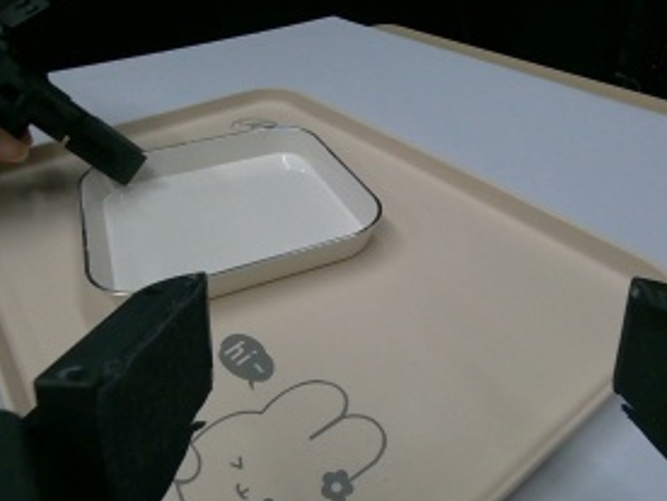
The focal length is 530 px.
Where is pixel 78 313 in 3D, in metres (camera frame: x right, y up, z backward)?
(-0.122, -0.030, -0.259)

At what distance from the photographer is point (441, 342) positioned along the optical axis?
22.8cm

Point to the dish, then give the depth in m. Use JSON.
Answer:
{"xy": [223, 209], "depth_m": 0.325}

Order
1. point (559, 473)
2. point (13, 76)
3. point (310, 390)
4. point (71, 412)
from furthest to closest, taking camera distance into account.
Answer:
point (13, 76)
point (310, 390)
point (559, 473)
point (71, 412)

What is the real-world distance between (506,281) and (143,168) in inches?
9.65

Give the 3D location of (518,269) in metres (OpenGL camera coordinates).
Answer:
(0.095, -0.010, -0.265)

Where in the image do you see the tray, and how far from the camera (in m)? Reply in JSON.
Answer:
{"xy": [479, 308], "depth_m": 0.244}

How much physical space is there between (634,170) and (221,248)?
0.904 ft

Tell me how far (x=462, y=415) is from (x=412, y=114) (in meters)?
0.29

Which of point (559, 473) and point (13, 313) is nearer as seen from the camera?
point (559, 473)

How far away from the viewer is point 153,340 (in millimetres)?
75

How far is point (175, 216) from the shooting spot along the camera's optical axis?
0.32m

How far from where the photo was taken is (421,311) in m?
0.24

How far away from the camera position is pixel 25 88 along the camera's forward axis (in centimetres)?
28.6

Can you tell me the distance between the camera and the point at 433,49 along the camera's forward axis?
0.56m

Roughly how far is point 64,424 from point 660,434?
9.1 centimetres

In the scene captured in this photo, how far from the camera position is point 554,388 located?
0.20m

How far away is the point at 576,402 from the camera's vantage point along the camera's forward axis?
0.649 feet

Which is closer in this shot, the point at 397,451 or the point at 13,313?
the point at 397,451
